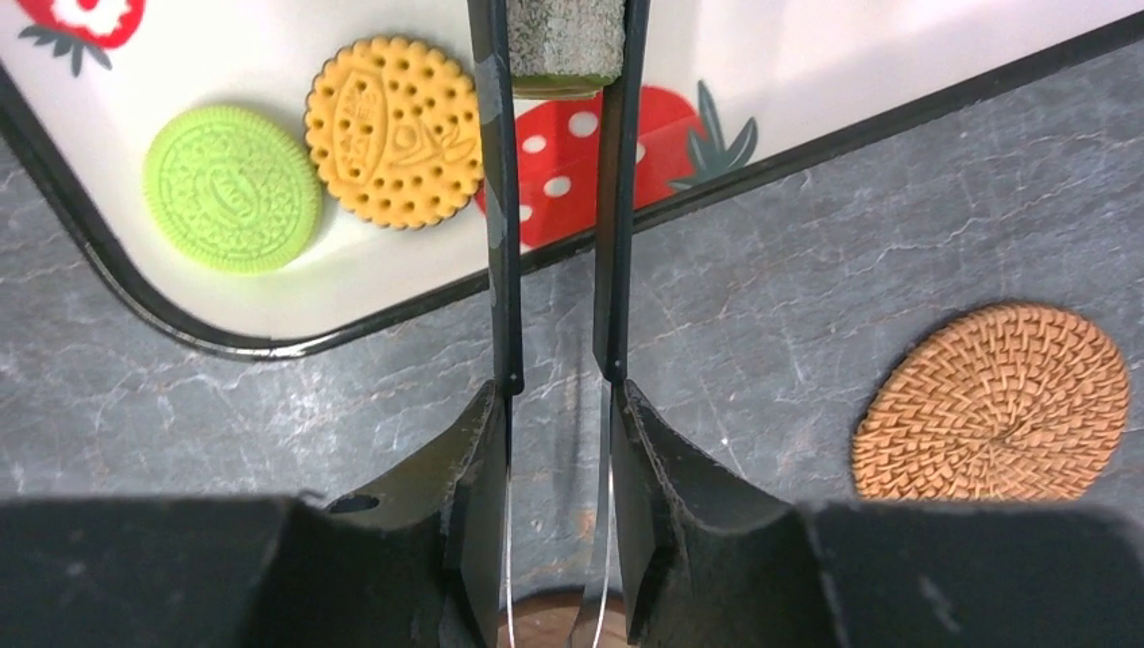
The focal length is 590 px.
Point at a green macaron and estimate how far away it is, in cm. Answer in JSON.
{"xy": [232, 189], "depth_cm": 15.4}
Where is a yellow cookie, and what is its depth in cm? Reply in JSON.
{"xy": [391, 101], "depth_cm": 15.1}
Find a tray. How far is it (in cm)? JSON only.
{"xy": [792, 73], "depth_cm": 16.3}
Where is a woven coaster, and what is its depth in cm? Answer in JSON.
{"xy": [998, 411], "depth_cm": 20.1}
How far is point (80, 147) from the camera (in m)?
0.148
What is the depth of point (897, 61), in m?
0.162
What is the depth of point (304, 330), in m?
0.163
